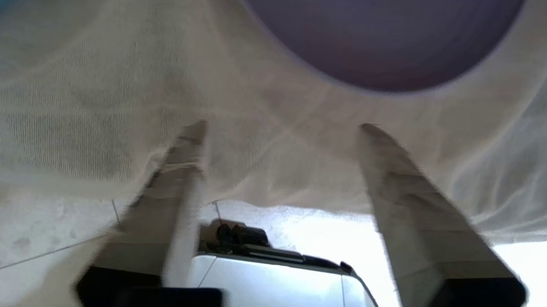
Checking: how far is the plate at (385, 25) from my camera right now (millimetres)? Roughly is fine. Reply in plain English.
Answer:
Relative to the camera, the plate at (385, 25) sits at a depth of 185 millimeters.
For my depth test, please say which of the point at (441, 27) and the point at (131, 111) is the farther object. Reply in plain English.
Answer:
Of the pair the point at (441, 27) and the point at (131, 111), the one farther out is the point at (441, 27).
Determine whether the point at (449, 219) is located at a distance greater than 200 millimeters from the camera. Reply YES or NO.
Answer:
NO
What's the camera's distance to the point at (214, 21) (millimetres)? Roughly is fine. Reply in plain English.
Answer:
The camera sees the point at (214, 21) at a depth of 150 millimeters.
Depth to the point at (301, 184), please. Give it in millimetres. Roughly is fine. Reply in plain English.
Answer:
The depth of the point at (301, 184) is 183 millimeters.
